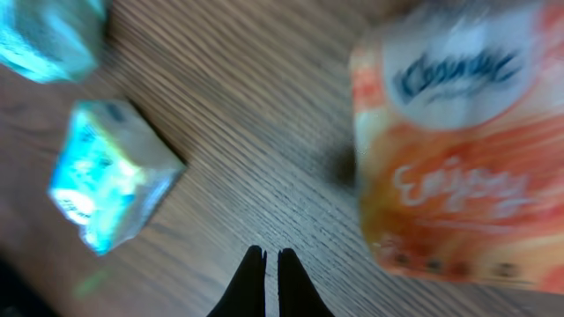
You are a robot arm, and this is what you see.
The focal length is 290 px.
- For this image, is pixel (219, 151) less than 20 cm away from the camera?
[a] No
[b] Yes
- [b]
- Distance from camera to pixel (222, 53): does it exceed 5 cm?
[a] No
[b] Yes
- [b]
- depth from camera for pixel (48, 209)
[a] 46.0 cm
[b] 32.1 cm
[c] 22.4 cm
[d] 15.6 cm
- [c]
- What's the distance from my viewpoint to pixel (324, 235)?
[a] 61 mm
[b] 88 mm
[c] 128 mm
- [c]
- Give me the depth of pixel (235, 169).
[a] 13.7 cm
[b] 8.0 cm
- [a]
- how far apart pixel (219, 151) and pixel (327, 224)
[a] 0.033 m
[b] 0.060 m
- [b]
